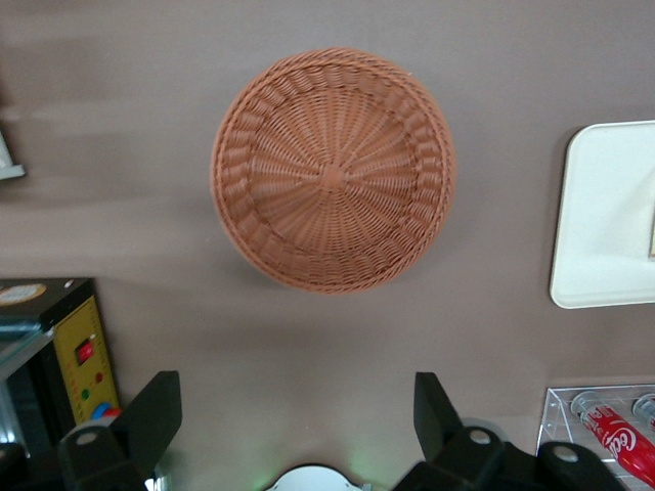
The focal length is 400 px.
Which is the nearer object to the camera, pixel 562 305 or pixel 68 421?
pixel 68 421

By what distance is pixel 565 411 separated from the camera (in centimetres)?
66.4

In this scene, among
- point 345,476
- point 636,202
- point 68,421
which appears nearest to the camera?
point 68,421

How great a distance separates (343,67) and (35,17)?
365 mm

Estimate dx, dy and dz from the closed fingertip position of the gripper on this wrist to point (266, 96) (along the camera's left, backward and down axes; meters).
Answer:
(0.062, -0.295, -0.231)

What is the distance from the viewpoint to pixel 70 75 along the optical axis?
48.2 cm

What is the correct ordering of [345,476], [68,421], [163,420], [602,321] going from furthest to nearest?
[345,476] > [602,321] > [68,421] > [163,420]

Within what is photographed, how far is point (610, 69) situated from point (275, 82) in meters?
0.417

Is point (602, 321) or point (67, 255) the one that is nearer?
point (67, 255)

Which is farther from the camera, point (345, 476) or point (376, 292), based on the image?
point (345, 476)

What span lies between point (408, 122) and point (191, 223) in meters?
0.316

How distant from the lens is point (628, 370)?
644mm

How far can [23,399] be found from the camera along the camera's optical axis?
0.468 m

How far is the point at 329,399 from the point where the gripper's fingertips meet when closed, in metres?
0.521

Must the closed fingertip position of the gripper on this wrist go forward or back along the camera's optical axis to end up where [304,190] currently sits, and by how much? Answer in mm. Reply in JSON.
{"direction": "forward", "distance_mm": 359}

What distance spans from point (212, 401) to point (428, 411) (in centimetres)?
59.9

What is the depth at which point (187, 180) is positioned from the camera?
52.6 cm

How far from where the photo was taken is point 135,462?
0.114 m

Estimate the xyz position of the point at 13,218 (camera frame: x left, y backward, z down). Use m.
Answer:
(0.431, -0.538, -0.044)

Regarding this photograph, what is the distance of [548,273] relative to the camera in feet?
1.917

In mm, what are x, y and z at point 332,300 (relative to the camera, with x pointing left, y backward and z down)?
(-3, -590, 73)

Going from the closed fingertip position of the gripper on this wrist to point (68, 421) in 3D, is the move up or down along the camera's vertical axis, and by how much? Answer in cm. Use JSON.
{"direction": "down", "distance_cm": 16.6}

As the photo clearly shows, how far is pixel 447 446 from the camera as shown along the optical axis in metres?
0.101

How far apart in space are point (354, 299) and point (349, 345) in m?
0.079

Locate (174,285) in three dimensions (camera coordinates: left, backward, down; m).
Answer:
(0.226, -0.576, 0.051)

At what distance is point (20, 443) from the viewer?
487mm

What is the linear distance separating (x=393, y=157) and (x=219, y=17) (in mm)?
266
